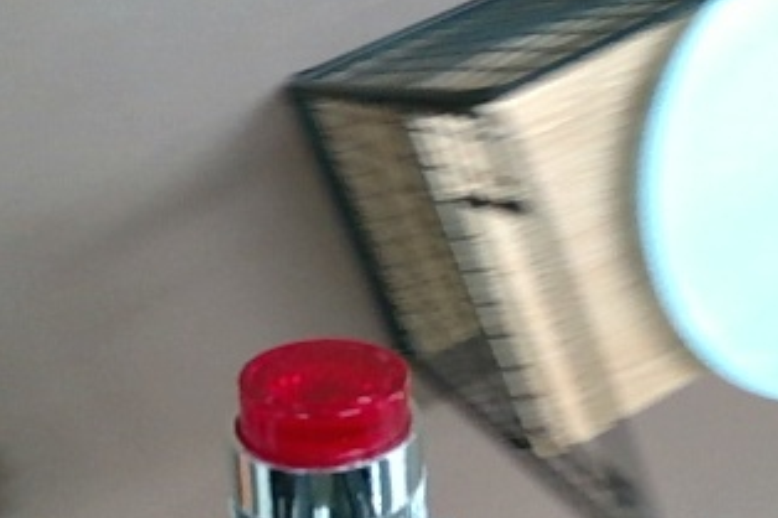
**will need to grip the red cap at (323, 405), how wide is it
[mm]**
~24 mm.

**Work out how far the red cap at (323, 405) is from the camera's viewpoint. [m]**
~0.136 m.

